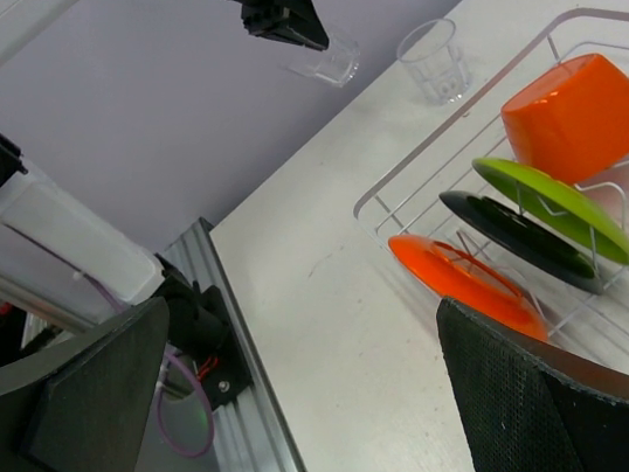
Input: Determine whether the spot at pixel [137, 83] is located at a distance greater than 100 cm from the camera. Answer yes or no.
Output: no
Input: What distance separates the spot at pixel [325, 30] from the camera (cm)?
Output: around 54.5 cm
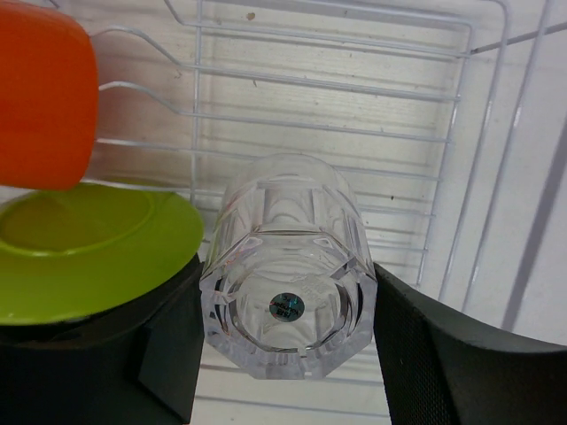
Input: Determine whether the spot at pixel [206, 101] is located at a distance greater than 20 cm from the camera. Answer yes or no.
Output: yes
Input: What distance separates the spot at pixel [268, 234] from the camera (cm)?
Output: around 11.4 cm
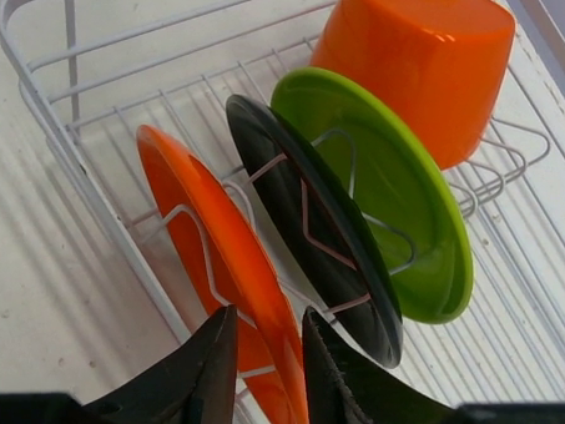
Input: Determine whether the spot at pixel [150, 318] is located at a distance greater than 20 cm from the camera. Answer yes or no.
Output: yes
Input: What distance separates the spot at pixel [395, 253] from the camera (cm)?
Output: around 25.5 cm
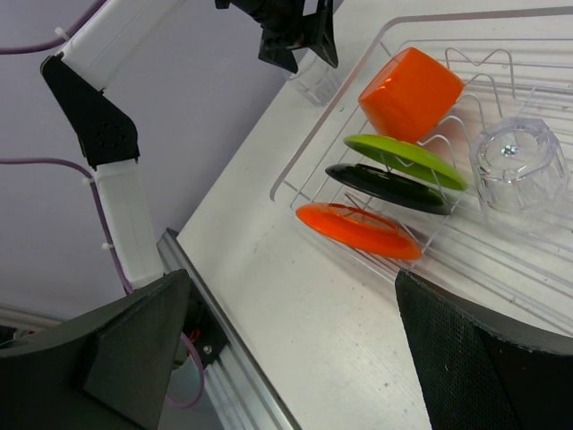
Input: Determine whether the spot at pixel [479, 99] is located at a distance greater than 30 cm from the camera. Answer yes or no.
Output: yes
Input: What distance separates the spot at pixel [192, 98] from the camera (cm)?
Output: around 76.1 cm
